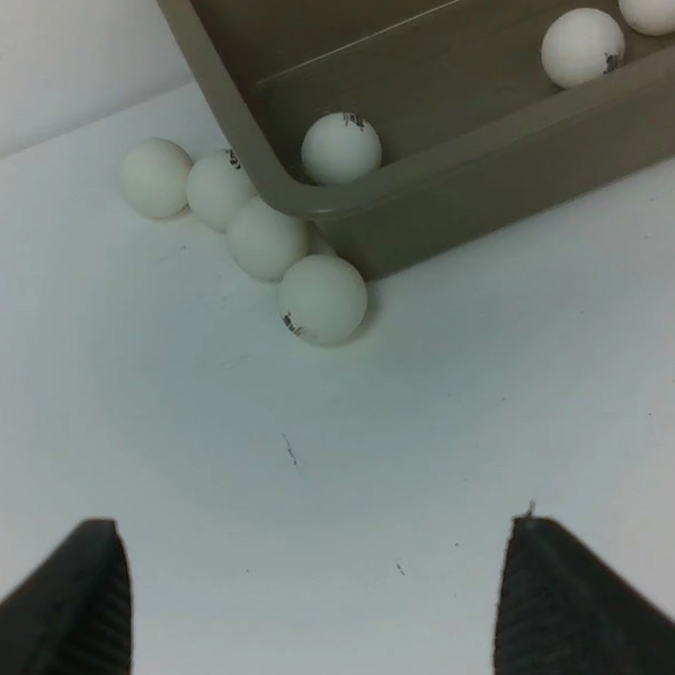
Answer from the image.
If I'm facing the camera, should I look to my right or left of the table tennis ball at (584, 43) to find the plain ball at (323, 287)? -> right
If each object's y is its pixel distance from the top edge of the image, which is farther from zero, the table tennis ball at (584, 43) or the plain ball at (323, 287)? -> the plain ball
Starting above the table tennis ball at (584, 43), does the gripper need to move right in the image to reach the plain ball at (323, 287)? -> no
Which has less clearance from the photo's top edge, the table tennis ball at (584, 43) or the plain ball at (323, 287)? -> the table tennis ball
